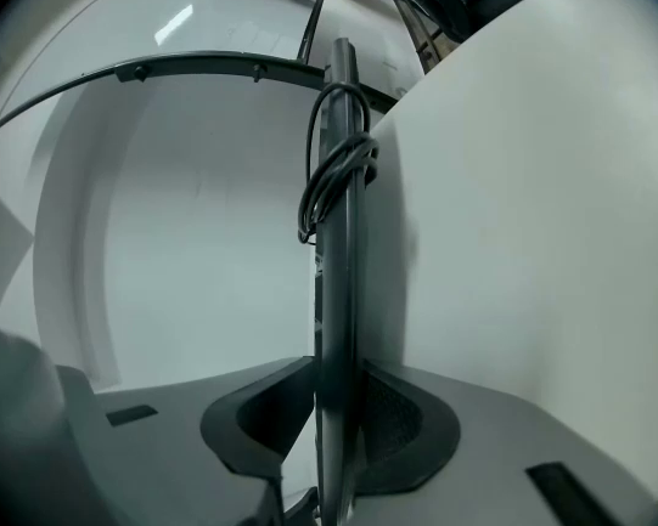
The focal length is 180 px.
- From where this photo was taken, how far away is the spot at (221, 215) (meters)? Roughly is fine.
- Approximately 0.44 meters.
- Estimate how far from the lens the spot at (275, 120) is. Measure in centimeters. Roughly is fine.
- Approximately 48 centimeters.
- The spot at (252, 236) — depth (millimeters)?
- Approximately 474 millimeters.
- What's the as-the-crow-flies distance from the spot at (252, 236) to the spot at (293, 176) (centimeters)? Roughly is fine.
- Approximately 21 centimeters.
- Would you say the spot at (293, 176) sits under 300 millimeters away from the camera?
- Nope.
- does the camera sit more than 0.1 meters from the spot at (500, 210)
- Nope.
